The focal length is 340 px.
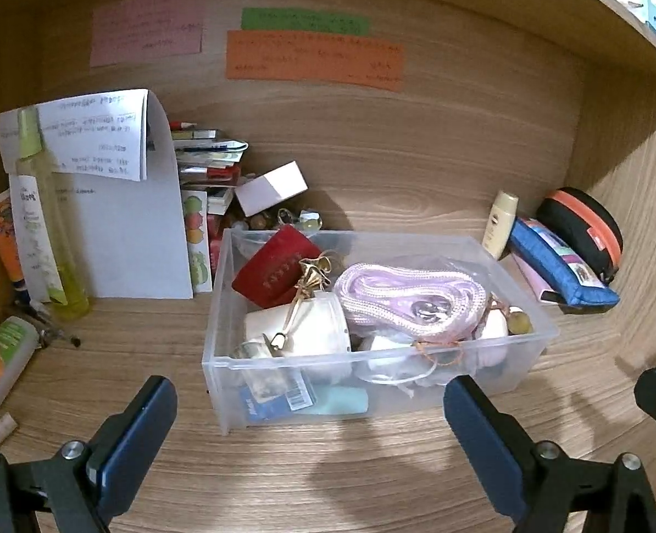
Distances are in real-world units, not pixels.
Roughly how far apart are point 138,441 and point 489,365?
0.737 ft

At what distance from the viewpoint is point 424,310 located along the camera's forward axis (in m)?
0.19

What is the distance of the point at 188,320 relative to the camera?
0.30 meters

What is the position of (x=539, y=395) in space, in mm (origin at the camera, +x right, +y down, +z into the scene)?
(195, 114, 249)

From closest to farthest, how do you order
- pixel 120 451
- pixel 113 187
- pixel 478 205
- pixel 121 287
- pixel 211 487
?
pixel 120 451 → pixel 211 487 → pixel 113 187 → pixel 121 287 → pixel 478 205

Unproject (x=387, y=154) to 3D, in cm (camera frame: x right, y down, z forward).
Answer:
(7.6, -14.3, 41.0)

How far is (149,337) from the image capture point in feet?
0.90

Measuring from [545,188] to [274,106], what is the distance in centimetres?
42.7

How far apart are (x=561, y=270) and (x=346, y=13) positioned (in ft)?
1.29

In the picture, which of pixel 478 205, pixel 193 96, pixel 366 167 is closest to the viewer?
pixel 193 96

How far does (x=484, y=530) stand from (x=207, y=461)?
0.618ft

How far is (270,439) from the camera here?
8.13 inches

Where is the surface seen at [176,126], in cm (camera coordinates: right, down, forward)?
(-16.7, -16.0, 32.9)

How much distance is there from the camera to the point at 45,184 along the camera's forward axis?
0.21 metres

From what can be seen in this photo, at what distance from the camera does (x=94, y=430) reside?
0.18 m

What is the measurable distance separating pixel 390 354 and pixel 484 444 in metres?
0.11

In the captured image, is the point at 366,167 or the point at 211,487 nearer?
the point at 211,487

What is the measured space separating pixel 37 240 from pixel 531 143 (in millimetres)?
620

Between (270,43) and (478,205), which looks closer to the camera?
(270,43)

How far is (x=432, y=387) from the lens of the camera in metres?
0.22

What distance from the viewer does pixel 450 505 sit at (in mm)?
168

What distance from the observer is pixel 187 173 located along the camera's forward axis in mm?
267

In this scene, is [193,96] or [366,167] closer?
[193,96]
